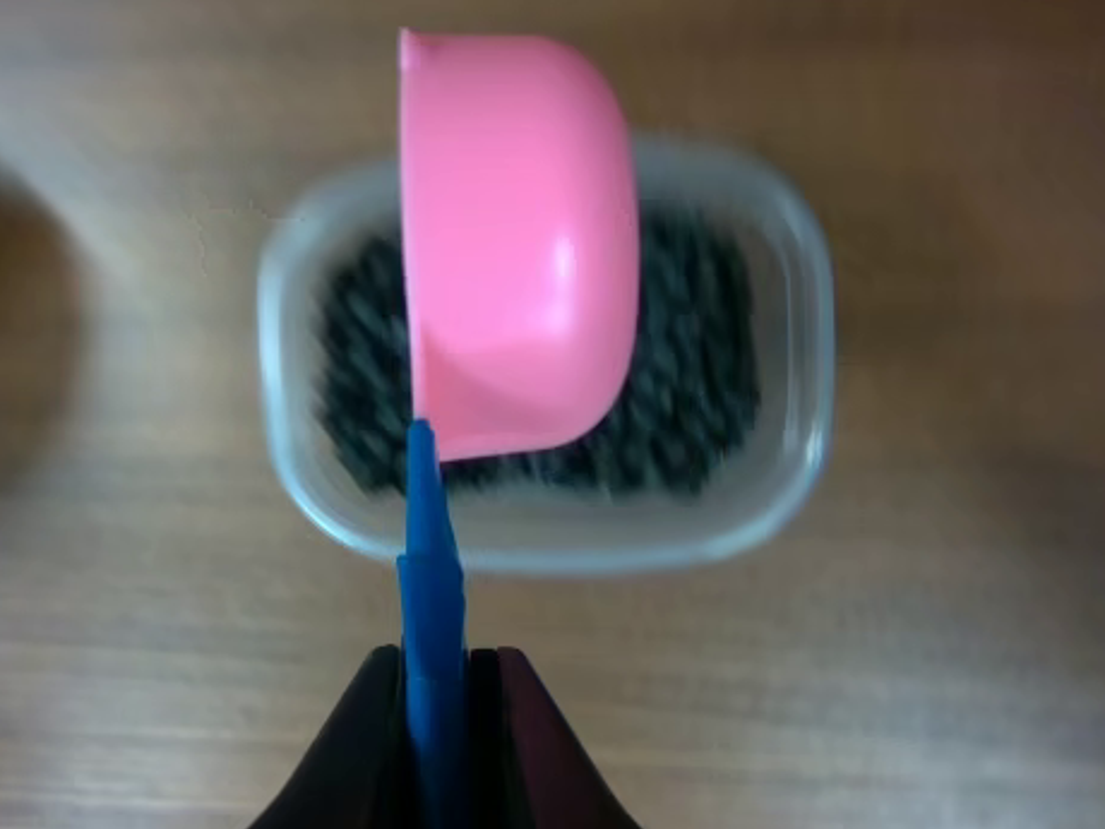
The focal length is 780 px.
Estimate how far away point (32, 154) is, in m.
0.307
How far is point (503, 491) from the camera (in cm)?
24.9
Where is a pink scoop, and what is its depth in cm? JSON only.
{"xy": [515, 138], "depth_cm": 12.9}
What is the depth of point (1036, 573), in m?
0.281
